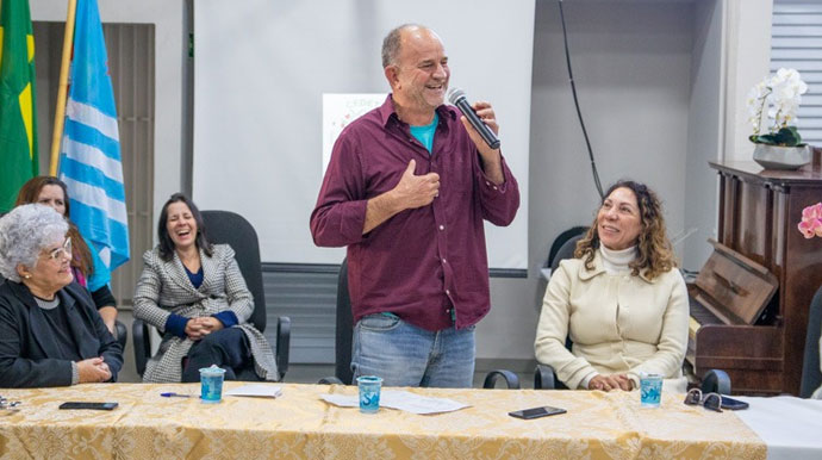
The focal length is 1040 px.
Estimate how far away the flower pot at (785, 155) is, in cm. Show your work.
Edges: (752, 156), (811, 157)
Actual size ~ 23.5 cm
Size in the image = sqrt((811 - 752)**2 + (157 - 156)**2) = 59 px
Depth = focal length * actual size / size in the image = 1040 * 23.5 / 59 = 414.2 cm
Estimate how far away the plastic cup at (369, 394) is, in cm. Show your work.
Edges: (369, 375), (369, 413)
Actual size ~ 8.9 cm
Size in the image = 413 - 375 = 38 px
Depth = focal length * actual size / size in the image = 1040 * 8.9 / 38 = 243.6 cm
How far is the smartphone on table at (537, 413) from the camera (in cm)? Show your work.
Edges: (511, 417), (563, 408)
Actual size ~ 12.5 cm
Size in the image = sqrt((563 - 511)**2 + (417 - 408)**2) = 53 px
Depth = focal length * actual size / size in the image = 1040 * 12.5 / 53 = 245.3 cm
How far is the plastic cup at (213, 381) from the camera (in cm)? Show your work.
Edges: (212, 365), (212, 403)
Actual size ~ 9.2 cm
Size in the image = 403 - 365 = 38 px
Depth = focal length * actual size / size in the image = 1040 * 9.2 / 38 = 251.8 cm
